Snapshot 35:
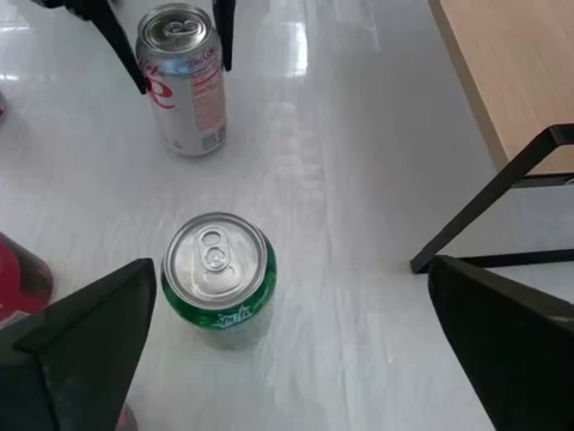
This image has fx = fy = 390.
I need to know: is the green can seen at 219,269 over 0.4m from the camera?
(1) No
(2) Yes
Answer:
1
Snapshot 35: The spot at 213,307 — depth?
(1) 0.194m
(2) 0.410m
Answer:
1
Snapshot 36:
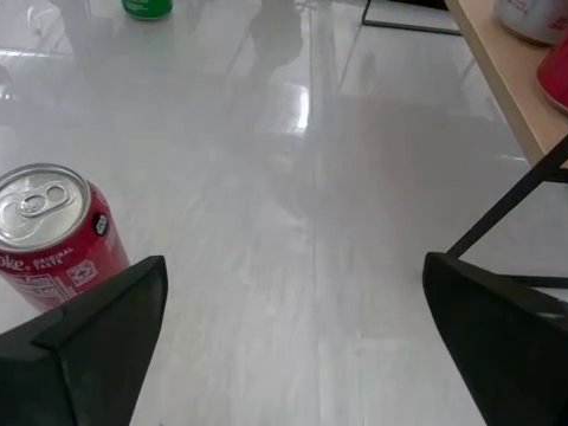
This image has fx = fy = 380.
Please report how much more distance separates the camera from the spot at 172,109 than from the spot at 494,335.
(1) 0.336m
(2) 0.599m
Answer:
1
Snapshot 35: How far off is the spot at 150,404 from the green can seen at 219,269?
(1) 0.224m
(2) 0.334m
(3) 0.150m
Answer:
3
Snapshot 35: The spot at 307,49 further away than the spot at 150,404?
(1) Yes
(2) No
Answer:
1
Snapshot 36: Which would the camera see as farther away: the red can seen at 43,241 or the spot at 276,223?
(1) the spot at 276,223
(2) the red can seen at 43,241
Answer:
1
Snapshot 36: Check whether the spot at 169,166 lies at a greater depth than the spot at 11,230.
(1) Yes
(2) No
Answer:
1
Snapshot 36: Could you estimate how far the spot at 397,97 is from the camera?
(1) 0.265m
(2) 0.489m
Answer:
2
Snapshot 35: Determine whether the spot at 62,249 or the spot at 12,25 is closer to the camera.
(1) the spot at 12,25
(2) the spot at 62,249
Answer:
2
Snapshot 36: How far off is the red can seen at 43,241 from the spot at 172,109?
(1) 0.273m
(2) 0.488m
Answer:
1
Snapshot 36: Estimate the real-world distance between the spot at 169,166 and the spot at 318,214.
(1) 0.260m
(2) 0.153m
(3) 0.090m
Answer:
2
